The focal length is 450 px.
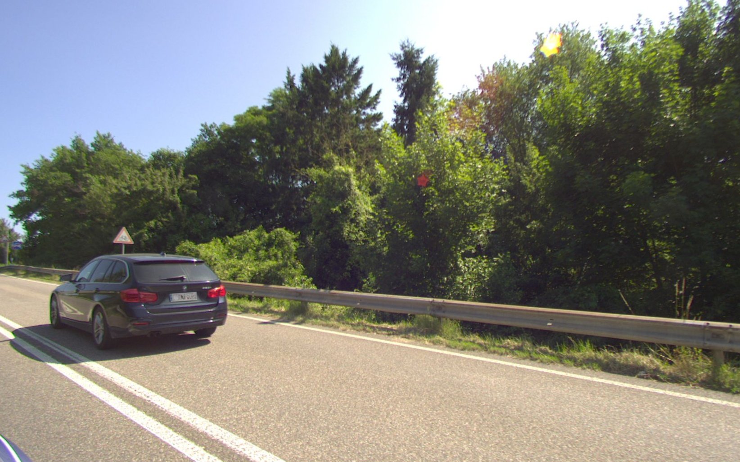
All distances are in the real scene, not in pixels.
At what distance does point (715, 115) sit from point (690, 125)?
38.0 inches

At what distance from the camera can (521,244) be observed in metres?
16.9

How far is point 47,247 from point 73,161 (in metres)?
9.79

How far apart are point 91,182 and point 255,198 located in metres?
14.8

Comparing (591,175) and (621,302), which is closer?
(621,302)

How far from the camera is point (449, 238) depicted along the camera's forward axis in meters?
12.8

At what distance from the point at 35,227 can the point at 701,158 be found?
57907 millimetres

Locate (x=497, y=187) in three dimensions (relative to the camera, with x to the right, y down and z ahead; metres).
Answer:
(3.40, -1.12, 11.93)

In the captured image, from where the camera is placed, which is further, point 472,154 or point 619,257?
point 472,154

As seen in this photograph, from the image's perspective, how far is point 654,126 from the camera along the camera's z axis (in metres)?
10.9

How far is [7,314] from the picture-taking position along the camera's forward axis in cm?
1139

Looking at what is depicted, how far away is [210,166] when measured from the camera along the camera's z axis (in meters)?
40.7

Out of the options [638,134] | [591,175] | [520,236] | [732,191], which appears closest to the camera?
[732,191]

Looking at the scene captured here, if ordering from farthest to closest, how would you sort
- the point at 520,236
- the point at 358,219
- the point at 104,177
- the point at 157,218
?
the point at 104,177, the point at 157,218, the point at 358,219, the point at 520,236

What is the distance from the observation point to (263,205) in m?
36.1

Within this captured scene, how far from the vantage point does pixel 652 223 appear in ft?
33.2

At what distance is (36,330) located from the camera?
8642 millimetres

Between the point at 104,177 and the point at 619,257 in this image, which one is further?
the point at 104,177

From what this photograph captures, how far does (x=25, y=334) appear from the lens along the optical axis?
8.24 meters

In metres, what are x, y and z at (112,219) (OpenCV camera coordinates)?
(-20.09, -0.87, 35.38)

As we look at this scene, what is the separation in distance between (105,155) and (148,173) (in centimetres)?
1068

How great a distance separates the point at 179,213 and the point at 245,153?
11.4 meters

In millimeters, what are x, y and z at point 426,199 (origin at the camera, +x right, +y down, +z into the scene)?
(1701, -898, 13507)
